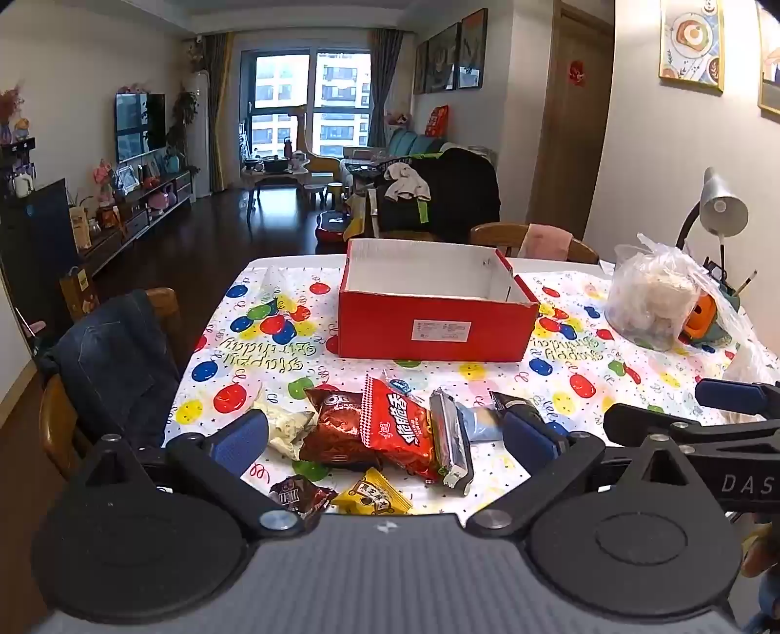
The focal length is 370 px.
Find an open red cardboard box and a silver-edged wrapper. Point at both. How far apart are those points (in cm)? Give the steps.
Open red cardboard box: pixel (434, 327), depth: about 49.7 cm
Silver-edged wrapper: pixel (451, 444), depth: about 35.2 cm
Offset in the image plane: about 11.7 cm
Depth offset = 49.7 - 35.2 = 14.5 cm
Distance = sqrt(offset in the image plane^2 + depth offset^2) = sqrt(11.7^2 + 14.5^2) = 18.6 cm
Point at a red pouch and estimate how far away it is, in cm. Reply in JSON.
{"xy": [398, 427], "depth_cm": 35.2}
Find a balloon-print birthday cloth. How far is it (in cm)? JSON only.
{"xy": [273, 337], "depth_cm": 55.5}
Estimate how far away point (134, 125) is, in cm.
263.1
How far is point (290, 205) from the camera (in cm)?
388.6
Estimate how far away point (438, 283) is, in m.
0.691
